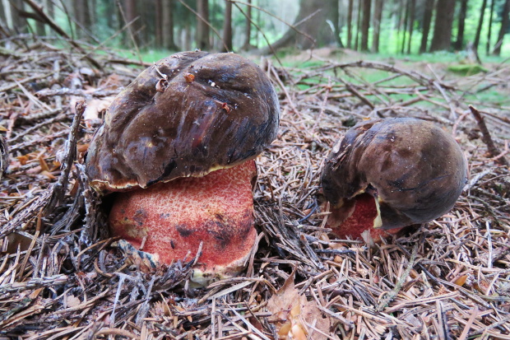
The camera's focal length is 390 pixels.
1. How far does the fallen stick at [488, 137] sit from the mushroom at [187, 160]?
Roughly 0.227 m
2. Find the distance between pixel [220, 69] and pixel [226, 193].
Roughly 0.059 m
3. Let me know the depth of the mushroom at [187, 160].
Roughly 0.170 m
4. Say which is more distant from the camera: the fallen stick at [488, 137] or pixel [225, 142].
The fallen stick at [488, 137]
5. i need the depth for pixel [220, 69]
Roughly 0.178 m
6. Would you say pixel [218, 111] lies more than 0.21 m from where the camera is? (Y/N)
N
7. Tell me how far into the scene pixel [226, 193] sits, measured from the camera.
Roughly 0.193 m
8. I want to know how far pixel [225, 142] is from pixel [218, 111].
Roughly 0.014 m
